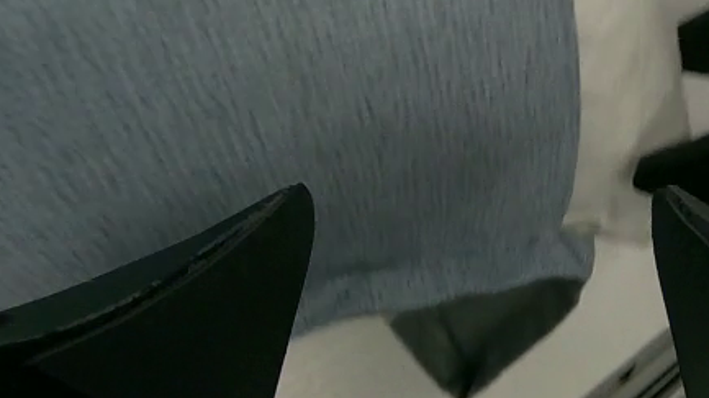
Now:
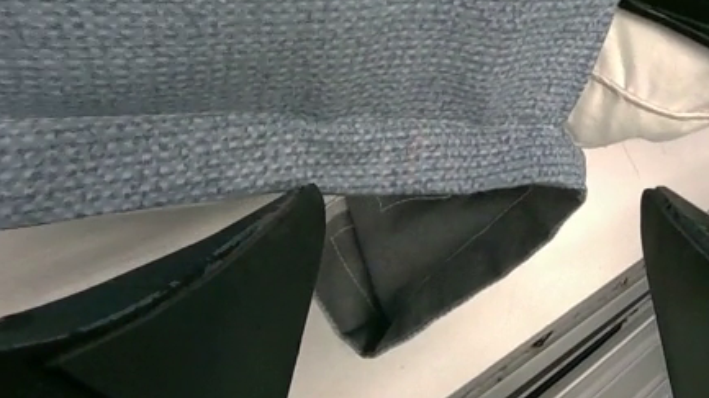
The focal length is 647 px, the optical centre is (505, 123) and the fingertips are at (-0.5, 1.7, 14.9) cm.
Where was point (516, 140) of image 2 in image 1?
[521, 252]
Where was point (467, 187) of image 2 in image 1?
[492, 288]
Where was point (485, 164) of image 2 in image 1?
[502, 271]
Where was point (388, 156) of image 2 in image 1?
[429, 277]
